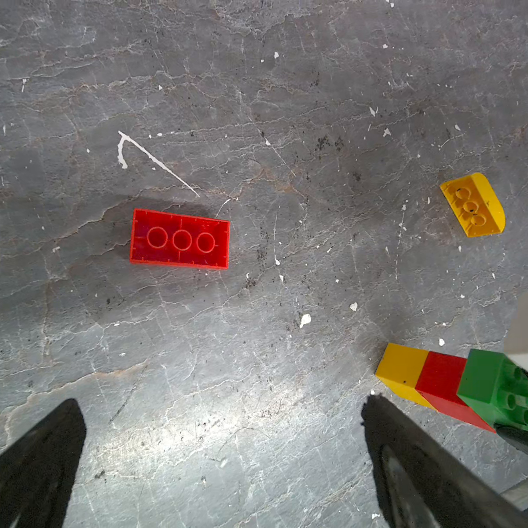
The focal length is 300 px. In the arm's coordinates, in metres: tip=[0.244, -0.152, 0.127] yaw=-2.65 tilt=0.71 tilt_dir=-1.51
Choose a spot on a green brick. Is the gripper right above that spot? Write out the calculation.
Green brick: at (497, 391)
Going straight down, the gripper lands at: (167, 358)
Gap right in the image ≈ 0.178 m
Gap up in the image ≈ -0.013 m
Image right, in the arm's axes = (cos(yaw), sin(yaw)) = (cos(-2.65), sin(-2.65)) = (-0.882, -0.472)
Image up, in the arm's axes = (-sin(yaw), cos(yaw)) = (0.472, -0.882)
Move = gap right * image right + gap up * image up = 0.178 * (-0.882, -0.472) + (-0.013) * (0.472, -0.882) = (-0.163, -0.073) m
New position = tip + move = (0.244, -0.152) + (-0.163, -0.073) = (0.081, -0.225) m
Length of the move = sqrt((-0.163)^2 + (-0.073)^2) = 0.179 m
Lined up (within 0.02 m)? 0.179 >= 0.02, so no
